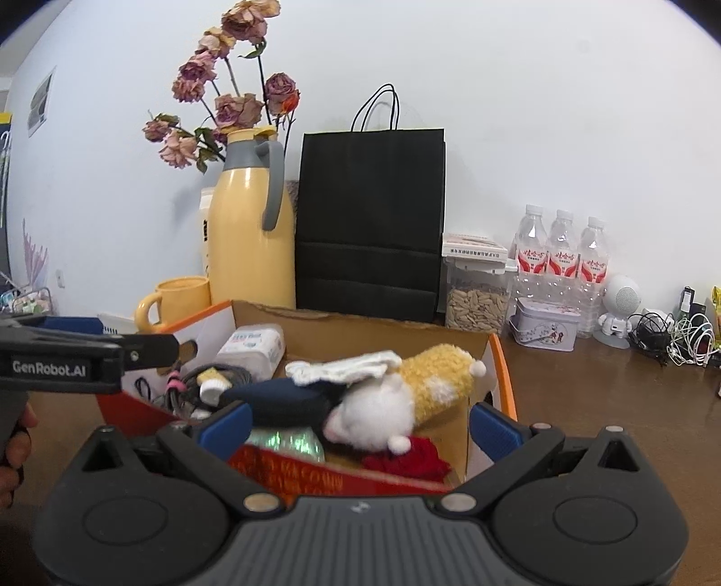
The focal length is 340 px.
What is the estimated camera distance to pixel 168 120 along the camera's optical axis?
1.691 ft

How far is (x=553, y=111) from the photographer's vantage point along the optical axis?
46.1 cm

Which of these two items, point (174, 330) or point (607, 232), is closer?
point (174, 330)

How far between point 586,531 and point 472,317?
1.619 ft

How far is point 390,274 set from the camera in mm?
544

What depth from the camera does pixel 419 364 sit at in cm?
26.5

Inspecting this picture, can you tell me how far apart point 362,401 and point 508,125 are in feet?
1.90

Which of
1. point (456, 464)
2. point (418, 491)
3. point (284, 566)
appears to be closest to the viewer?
point (284, 566)

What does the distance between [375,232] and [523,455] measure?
1.634 feet

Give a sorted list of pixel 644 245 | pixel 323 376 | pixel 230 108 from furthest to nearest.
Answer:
pixel 644 245
pixel 230 108
pixel 323 376

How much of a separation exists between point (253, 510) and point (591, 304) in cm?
63.5

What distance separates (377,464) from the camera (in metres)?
0.20

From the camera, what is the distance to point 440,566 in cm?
4.0

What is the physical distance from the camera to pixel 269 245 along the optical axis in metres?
0.46

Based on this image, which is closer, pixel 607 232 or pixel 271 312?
pixel 271 312

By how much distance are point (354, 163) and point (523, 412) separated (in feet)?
1.48

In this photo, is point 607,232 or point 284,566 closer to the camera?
point 284,566

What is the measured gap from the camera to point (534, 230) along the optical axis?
1.727 feet

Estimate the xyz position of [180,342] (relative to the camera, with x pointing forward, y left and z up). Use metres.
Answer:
(0.331, 0.199, -0.019)

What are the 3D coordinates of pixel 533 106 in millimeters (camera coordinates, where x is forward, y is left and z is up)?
(471, -321, 411)

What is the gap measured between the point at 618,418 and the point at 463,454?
213mm

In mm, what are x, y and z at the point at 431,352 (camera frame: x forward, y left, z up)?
(272, -57, -22)

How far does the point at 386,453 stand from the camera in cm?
21.0
